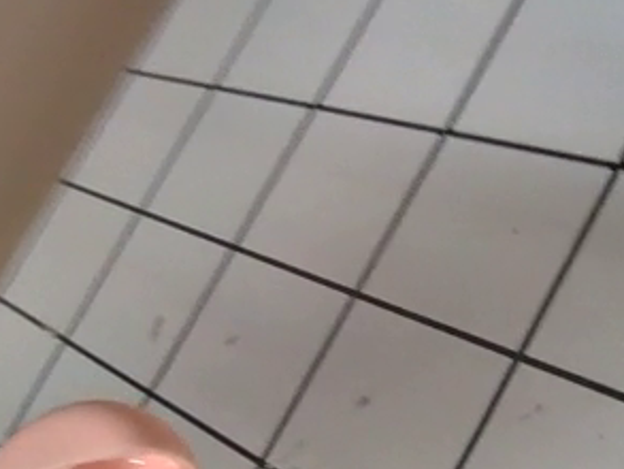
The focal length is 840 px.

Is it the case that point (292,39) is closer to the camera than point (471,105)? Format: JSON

{"estimate": false}

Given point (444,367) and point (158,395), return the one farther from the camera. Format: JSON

{"estimate": "point (158,395)"}

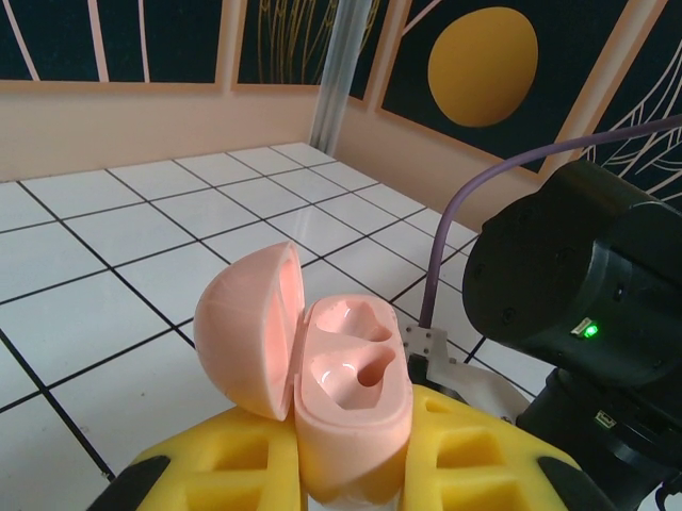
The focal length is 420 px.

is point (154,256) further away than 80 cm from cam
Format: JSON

{"estimate": false}

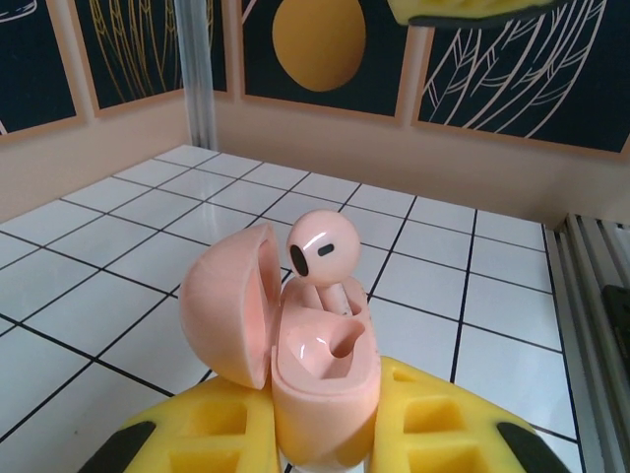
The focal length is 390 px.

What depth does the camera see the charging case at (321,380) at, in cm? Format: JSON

{"estimate_cm": 6.7}

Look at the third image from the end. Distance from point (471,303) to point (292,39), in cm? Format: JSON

{"estimate_cm": 25.2}

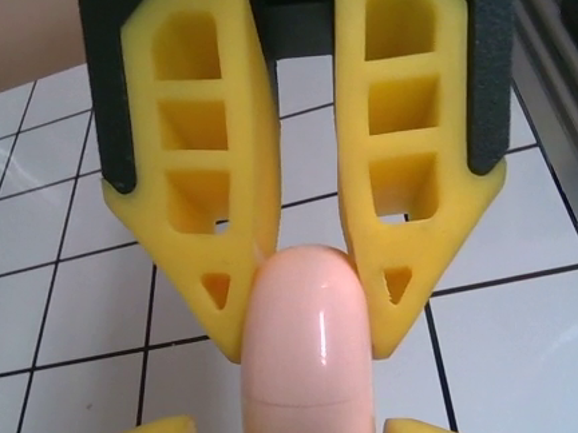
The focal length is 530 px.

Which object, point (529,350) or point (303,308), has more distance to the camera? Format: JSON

{"estimate": "point (529,350)"}

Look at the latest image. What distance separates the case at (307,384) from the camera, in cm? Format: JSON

{"estimate_cm": 7.5}

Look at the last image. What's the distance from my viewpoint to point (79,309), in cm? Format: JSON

{"estimate_cm": 42.0}

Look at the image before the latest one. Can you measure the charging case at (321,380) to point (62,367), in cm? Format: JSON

{"estimate_cm": 36.2}

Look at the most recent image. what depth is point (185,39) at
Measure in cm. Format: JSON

{"estimate_cm": 8.8}

